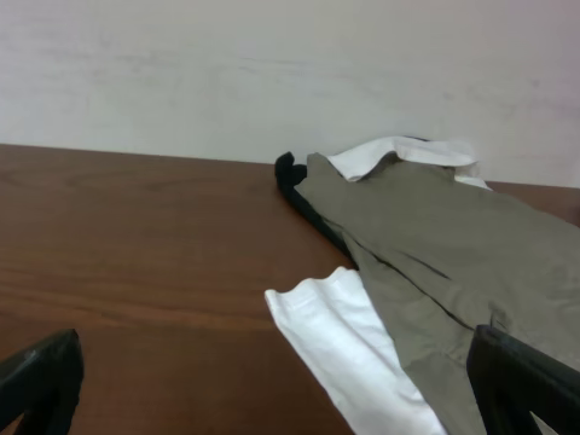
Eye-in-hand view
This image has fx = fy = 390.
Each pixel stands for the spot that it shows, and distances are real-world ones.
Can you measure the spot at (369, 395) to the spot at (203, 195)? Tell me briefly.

I get 320 millimeters.

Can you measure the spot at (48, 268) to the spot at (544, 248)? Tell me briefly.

I get 503 millimeters.

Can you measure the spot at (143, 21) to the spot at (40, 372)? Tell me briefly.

I get 536 millimeters.

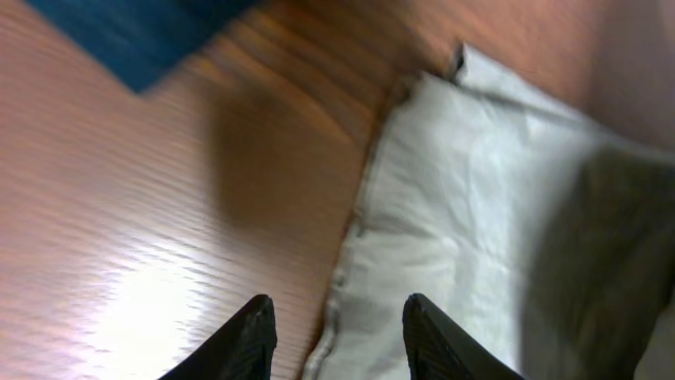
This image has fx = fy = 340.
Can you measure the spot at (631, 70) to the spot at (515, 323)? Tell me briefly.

I get 187 millimeters.

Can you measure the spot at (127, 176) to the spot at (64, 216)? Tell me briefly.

I get 29 millimeters.

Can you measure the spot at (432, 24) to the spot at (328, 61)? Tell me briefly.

I get 63 millimeters.

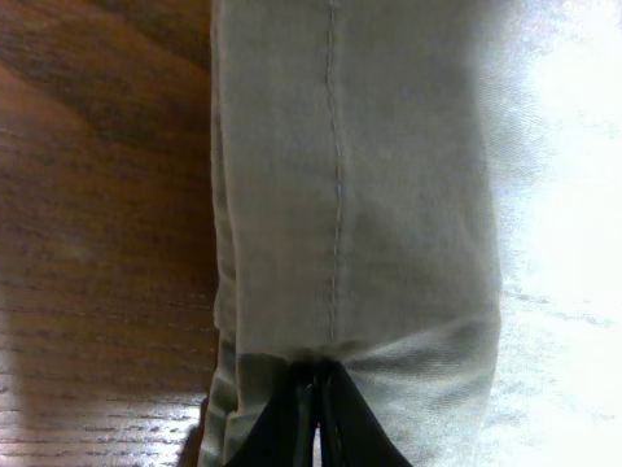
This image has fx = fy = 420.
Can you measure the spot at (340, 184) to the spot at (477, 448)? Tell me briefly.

I get 96 millimeters.

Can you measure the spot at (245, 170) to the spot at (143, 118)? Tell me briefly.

I get 21 millimeters.

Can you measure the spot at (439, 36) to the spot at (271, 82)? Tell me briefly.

I get 37 millimeters.

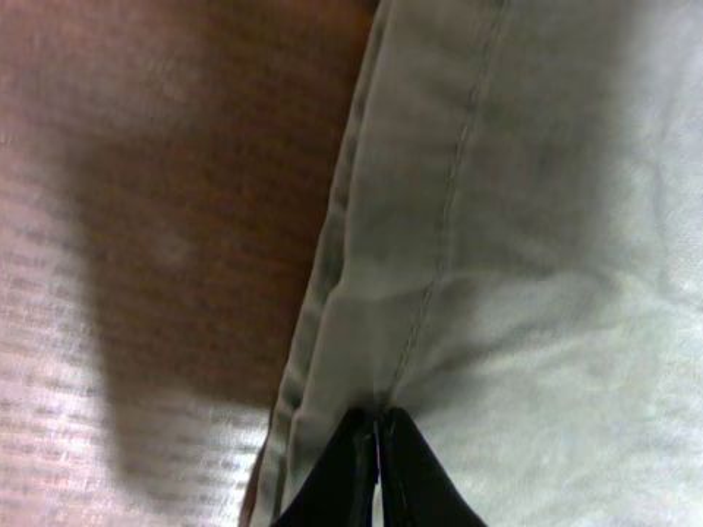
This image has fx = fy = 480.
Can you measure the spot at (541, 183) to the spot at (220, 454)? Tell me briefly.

I get 85 millimeters.

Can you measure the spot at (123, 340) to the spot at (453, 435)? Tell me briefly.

I get 71 millimeters.

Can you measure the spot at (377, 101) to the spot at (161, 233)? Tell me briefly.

I get 44 millimeters.

